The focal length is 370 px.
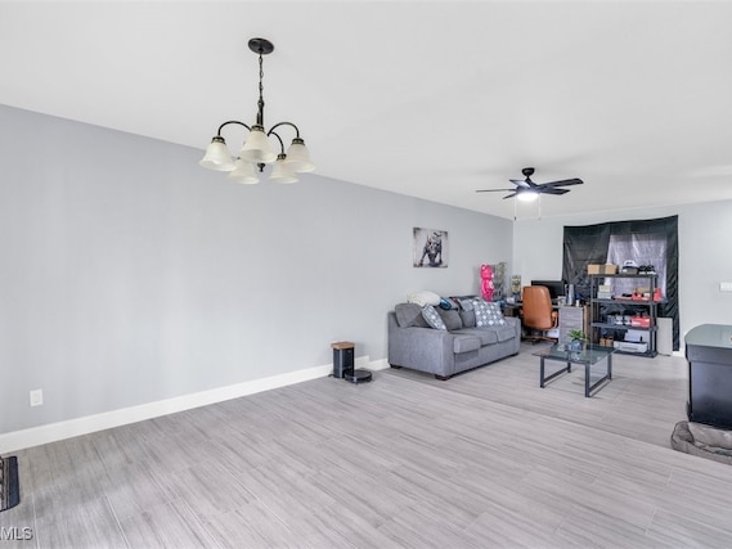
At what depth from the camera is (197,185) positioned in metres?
3.42

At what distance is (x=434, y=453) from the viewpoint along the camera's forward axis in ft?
8.68

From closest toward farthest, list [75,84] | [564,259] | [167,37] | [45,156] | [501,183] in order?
[167,37] < [75,84] < [45,156] < [501,183] < [564,259]

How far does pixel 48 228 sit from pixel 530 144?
3968mm

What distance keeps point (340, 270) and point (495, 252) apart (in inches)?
161

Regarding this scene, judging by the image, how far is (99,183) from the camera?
9.52 ft

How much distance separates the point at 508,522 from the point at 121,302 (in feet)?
10.3

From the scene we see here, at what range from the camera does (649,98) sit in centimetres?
244

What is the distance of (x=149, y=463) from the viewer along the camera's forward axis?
2.43 m

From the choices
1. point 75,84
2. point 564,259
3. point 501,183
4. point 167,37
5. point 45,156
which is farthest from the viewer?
point 564,259

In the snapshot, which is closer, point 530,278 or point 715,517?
point 715,517

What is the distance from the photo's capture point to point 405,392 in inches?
157

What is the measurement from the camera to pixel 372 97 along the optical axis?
245 centimetres

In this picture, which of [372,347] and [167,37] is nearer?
[167,37]

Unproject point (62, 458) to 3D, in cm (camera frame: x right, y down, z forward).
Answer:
(-207, 125, 247)

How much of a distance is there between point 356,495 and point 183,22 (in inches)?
102

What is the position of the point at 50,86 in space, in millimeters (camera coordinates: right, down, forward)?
(-1996, -1189, 2293)

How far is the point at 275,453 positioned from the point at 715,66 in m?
3.52

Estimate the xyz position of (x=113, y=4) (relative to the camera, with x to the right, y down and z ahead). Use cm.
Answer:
(-110, -117, 158)

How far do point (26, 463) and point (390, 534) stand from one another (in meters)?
2.43

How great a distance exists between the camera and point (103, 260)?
115 inches

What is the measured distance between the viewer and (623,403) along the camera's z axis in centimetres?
378
